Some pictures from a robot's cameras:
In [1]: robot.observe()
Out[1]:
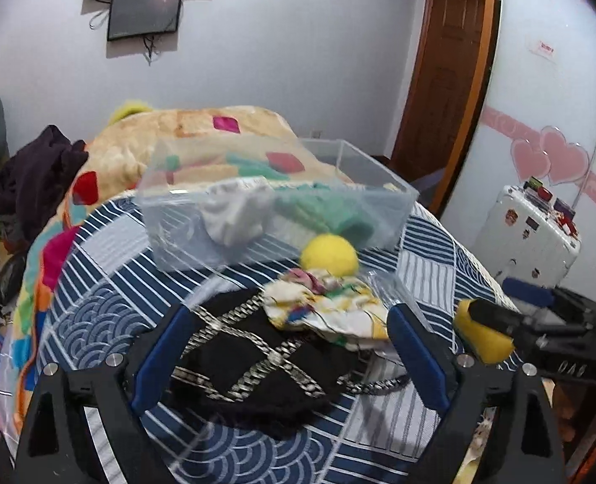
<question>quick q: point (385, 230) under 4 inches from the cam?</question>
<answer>Nope</answer>
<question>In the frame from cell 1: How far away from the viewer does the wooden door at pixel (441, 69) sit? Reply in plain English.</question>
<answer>The distance from the camera to the wooden door at pixel (441, 69) is 58.5 inches.</answer>
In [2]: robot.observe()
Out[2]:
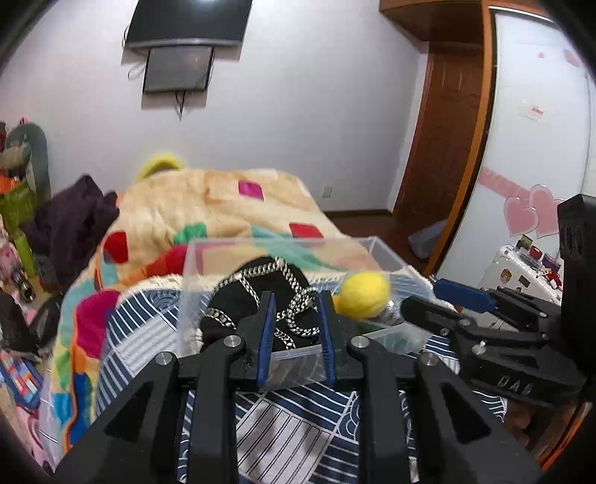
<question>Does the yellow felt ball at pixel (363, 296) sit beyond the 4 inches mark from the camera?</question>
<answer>Yep</answer>
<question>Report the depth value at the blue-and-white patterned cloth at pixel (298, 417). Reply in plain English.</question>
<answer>Looking through the camera, the blue-and-white patterned cloth at pixel (298, 417) is about 6.1 inches away.</answer>
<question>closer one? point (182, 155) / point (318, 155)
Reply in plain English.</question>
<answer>Between point (182, 155) and point (318, 155), the one closer to the camera is point (182, 155).</answer>
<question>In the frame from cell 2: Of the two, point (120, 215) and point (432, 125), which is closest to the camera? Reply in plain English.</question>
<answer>Between point (120, 215) and point (432, 125), the one that comes first in depth is point (120, 215).</answer>
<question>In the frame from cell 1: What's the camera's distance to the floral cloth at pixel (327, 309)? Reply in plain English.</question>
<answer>The depth of the floral cloth at pixel (327, 309) is 5.6 inches.</answer>
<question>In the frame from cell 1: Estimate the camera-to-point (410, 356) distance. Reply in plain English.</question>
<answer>Looking through the camera, point (410, 356) is about 3.3 inches away.</answer>
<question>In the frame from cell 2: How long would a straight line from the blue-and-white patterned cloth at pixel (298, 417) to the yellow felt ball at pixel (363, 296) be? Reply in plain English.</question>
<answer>In the real scene, the blue-and-white patterned cloth at pixel (298, 417) and the yellow felt ball at pixel (363, 296) are separated by 4.9 inches, point to point.</answer>
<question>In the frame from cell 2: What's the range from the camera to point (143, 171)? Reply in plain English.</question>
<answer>Point (143, 171) is at a depth of 44.6 inches.</answer>
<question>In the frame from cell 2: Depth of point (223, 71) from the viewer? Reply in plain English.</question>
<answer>Point (223, 71) appears at a camera distance of 41.4 inches.</answer>
